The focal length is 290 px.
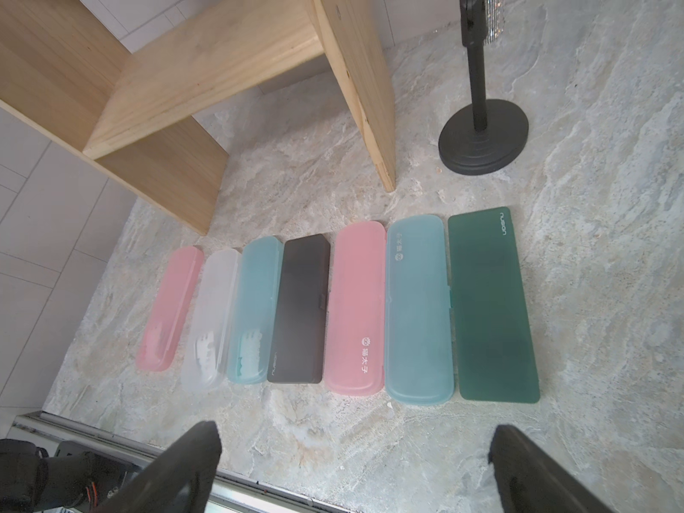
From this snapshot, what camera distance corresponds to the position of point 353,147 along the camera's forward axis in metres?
0.504

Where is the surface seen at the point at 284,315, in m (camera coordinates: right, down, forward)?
(-0.080, 0.079, 0.405)

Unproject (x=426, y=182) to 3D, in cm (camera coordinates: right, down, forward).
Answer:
(12.2, -9.8, 41.5)

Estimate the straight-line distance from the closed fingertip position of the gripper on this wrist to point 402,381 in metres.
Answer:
0.237

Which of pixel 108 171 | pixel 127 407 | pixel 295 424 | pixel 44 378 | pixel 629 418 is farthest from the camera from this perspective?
pixel 44 378

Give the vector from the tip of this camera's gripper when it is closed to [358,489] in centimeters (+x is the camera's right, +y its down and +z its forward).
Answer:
(1.4, 17.8, 20.5)

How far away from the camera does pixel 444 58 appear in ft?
1.619

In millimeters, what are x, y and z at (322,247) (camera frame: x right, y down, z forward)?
(-27, -10, 428)

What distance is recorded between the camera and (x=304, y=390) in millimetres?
370

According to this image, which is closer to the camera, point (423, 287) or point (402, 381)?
point (402, 381)

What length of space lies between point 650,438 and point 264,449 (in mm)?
392

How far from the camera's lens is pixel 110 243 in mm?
777

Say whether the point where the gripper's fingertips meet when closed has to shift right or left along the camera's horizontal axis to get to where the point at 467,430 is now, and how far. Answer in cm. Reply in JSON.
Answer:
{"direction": "right", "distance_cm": 12.3}

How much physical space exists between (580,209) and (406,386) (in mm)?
267

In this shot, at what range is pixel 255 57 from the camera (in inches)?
11.68

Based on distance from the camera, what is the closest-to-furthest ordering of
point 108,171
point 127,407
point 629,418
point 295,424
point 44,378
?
point 629,418
point 295,424
point 108,171
point 127,407
point 44,378

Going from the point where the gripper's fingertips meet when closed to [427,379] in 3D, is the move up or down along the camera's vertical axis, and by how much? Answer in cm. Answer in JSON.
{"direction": "down", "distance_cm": 6.8}

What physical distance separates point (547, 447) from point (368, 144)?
0.351 meters

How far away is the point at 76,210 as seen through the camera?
0.761m

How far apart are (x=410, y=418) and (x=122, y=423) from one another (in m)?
0.487

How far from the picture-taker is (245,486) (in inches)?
13.82

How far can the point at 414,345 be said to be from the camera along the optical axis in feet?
1.045

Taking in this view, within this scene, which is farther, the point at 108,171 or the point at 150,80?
the point at 108,171

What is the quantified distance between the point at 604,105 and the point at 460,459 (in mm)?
418

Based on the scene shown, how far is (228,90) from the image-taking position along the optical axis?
314 mm

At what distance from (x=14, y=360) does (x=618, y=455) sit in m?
1.009

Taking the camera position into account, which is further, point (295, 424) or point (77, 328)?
point (77, 328)
